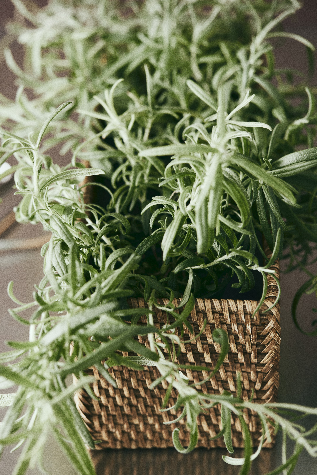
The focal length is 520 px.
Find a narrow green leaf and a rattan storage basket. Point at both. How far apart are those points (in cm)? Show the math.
Narrow green leaf: at (71, 175), depth ≈ 29.3 cm
Rattan storage basket: at (145, 403), depth ≈ 31.5 cm
Gap across the image ≈ 14.1 cm
Depth gap = 31.5 − 29.3 = 2.2 cm
Distance = √(gap across the image² + depth gap²) = √(14.1² + 2.2²) = 14.3 cm
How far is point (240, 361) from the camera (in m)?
0.299
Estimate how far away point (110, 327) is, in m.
0.242
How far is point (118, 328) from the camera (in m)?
0.241
